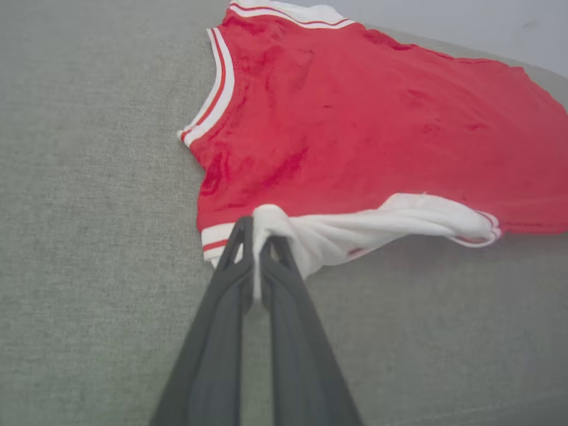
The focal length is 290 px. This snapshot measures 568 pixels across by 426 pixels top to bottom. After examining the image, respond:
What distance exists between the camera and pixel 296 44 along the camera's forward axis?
0.298 m

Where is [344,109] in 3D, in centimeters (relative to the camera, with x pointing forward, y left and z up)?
(25.7, -5.4, 9.2)

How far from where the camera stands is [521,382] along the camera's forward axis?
19.1 cm

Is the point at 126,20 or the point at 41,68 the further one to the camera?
the point at 126,20

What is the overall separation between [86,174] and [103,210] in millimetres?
29

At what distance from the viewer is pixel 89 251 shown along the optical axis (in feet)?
0.496

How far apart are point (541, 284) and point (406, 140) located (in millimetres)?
152

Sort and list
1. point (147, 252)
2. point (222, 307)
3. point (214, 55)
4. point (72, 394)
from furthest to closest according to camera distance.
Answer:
point (214, 55)
point (147, 252)
point (72, 394)
point (222, 307)

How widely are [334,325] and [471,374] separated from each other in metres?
0.096

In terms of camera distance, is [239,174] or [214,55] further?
[214,55]

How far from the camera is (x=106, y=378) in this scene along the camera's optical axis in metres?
0.131

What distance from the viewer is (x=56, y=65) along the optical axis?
21.4cm

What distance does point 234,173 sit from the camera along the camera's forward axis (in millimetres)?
191

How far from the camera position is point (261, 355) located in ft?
0.476

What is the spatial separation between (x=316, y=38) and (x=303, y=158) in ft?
0.633

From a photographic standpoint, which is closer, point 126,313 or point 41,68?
point 126,313

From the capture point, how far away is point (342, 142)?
23.3cm

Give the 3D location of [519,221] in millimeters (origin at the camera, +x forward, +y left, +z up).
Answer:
(239, -193, -7)

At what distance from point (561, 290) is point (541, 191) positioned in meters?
0.091

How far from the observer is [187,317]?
0.500 feet

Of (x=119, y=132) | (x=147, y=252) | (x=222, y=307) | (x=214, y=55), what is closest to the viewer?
(x=222, y=307)

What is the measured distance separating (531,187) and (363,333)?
0.734 feet

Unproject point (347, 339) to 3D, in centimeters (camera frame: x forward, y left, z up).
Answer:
(17.1, -3.7, -7.3)
